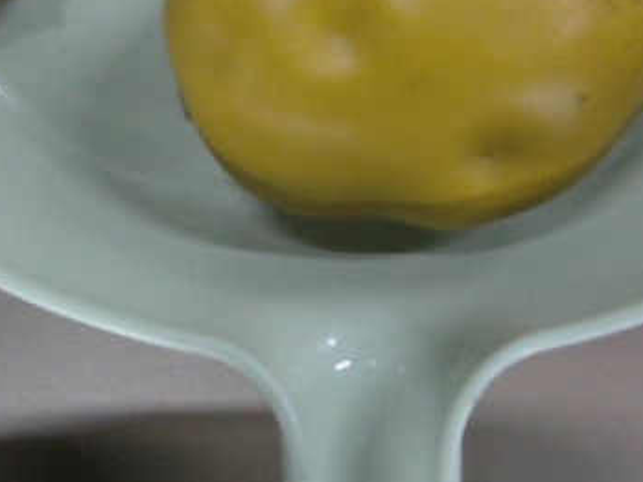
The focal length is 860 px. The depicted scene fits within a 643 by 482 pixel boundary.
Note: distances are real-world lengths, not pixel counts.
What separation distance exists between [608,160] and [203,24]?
0.087 meters

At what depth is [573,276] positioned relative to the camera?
0.152 metres

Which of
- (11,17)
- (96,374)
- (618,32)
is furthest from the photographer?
(96,374)

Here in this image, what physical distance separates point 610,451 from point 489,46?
0.141 m

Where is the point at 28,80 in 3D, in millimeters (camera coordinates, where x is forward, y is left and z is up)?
(178, 61, 33)

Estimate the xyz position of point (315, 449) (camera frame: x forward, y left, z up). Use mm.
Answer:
(137, 1, -34)

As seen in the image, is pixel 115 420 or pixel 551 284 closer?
pixel 551 284

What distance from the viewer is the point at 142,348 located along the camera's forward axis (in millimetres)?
223

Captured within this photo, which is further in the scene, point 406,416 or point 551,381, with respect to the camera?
point 551,381

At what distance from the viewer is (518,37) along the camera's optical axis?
0.134 meters

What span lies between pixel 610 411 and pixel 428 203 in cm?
11.3

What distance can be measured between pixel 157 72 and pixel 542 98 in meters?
0.083

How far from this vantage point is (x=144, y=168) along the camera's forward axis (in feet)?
0.591

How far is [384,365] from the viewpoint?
0.477 ft

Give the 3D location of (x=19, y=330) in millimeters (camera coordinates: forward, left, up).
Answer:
(222, 79, -23)

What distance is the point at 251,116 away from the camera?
5.64 inches

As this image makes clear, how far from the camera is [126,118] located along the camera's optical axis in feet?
0.592

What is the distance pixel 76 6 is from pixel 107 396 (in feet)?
0.339

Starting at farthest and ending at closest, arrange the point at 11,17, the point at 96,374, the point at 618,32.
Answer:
1. the point at 96,374
2. the point at 11,17
3. the point at 618,32

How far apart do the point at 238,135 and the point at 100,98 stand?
0.158 feet

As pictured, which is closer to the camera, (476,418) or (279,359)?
(279,359)

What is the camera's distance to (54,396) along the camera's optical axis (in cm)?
22.7

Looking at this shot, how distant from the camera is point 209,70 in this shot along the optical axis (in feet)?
0.476
